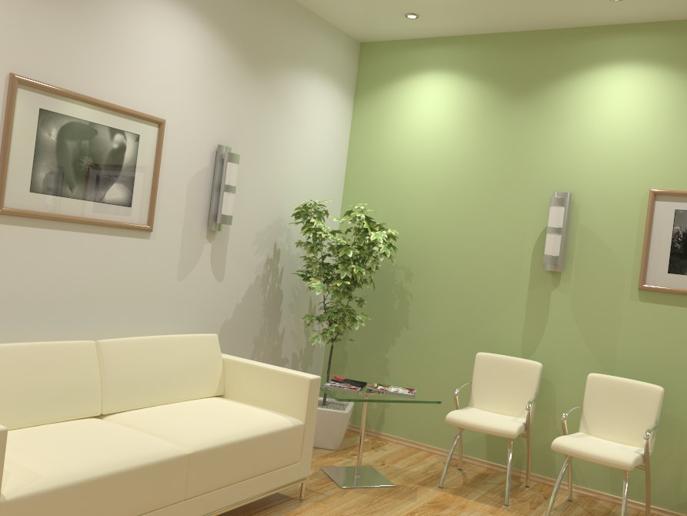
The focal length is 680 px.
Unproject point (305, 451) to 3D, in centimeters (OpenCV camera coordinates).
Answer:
(-22, 114, 404)

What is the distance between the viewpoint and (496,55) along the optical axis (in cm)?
531

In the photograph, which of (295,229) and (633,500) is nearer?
(633,500)

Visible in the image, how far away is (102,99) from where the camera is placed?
386 cm

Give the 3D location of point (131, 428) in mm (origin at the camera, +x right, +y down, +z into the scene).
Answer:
(-1066, 856, 3467)

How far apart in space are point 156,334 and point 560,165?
3.09m

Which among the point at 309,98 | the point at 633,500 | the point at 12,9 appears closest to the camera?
the point at 12,9

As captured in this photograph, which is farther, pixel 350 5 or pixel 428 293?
pixel 428 293

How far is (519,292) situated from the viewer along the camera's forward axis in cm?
510

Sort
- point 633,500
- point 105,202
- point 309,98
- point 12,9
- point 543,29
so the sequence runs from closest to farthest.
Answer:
point 12,9 → point 105,202 → point 633,500 → point 543,29 → point 309,98

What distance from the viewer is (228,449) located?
3452 millimetres

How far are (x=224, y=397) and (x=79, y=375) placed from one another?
3.59 ft

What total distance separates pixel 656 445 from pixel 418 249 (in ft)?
7.41

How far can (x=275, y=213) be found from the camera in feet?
17.2

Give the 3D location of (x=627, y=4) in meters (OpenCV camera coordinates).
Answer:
(1.88, -1.68, 4.46)

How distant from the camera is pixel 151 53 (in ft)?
13.5

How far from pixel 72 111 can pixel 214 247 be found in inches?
53.9

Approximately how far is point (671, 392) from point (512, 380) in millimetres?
1048

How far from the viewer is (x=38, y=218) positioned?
359 centimetres

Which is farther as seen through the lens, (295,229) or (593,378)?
(295,229)

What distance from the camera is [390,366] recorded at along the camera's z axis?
566 cm

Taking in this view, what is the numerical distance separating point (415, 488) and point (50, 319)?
2507mm

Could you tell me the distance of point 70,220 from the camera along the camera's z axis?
3744 mm
